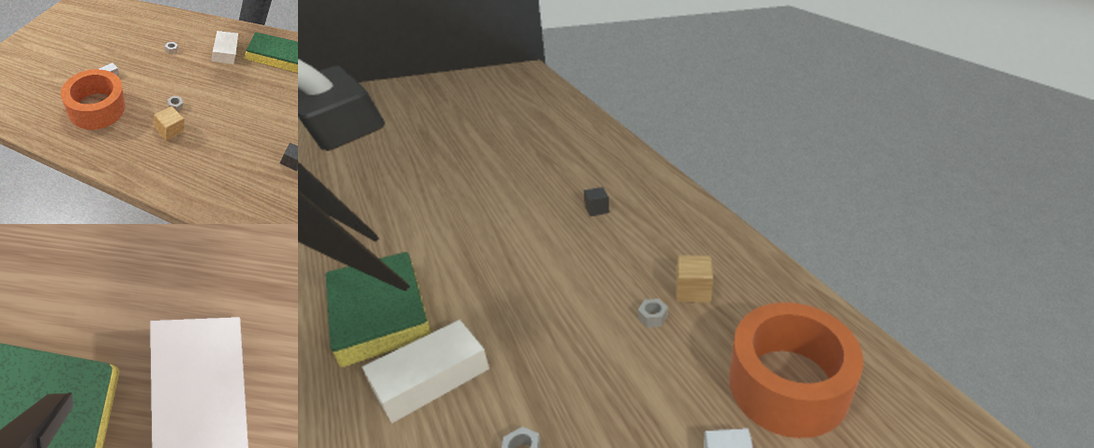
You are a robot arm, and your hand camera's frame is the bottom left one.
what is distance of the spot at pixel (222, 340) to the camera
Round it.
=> Approximately 0.20 m.
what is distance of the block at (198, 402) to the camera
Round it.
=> Approximately 0.20 m.
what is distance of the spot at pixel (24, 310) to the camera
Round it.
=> Approximately 0.25 m.
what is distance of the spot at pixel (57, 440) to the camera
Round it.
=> Approximately 0.21 m.
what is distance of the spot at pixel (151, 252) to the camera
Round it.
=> Approximately 0.24 m.
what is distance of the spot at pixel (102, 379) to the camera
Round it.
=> Approximately 0.21 m.
